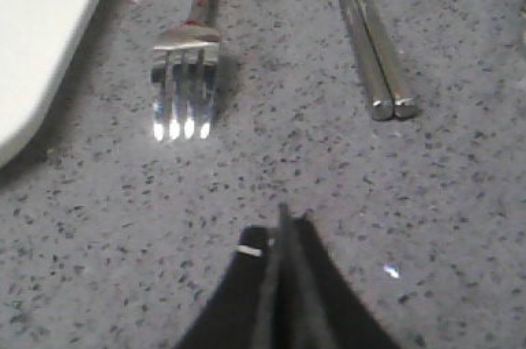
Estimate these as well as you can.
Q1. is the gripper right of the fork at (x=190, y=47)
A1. Yes.

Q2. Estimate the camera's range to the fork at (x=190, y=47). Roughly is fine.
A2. I'd say 23 cm.

